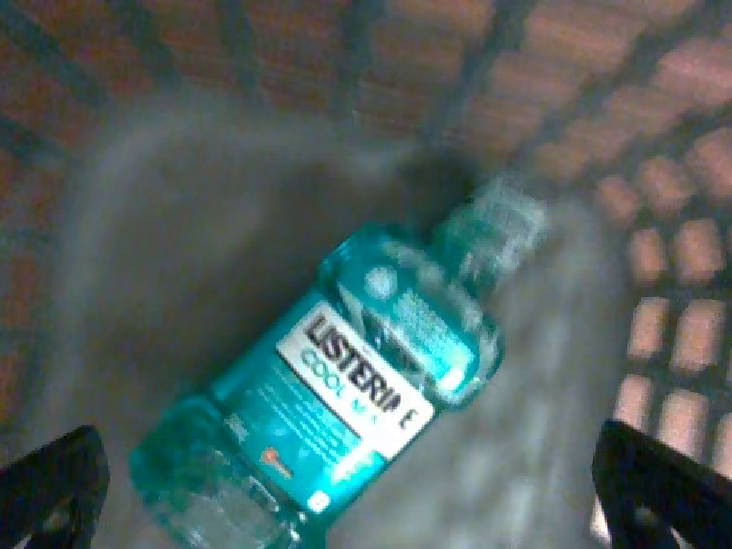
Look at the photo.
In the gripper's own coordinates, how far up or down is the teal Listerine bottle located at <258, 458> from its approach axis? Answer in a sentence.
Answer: Move 5.6 cm down.
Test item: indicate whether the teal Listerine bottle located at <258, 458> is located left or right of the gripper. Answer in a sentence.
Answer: Pretty sure it's left.
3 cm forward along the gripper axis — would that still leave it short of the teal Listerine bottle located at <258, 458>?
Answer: yes
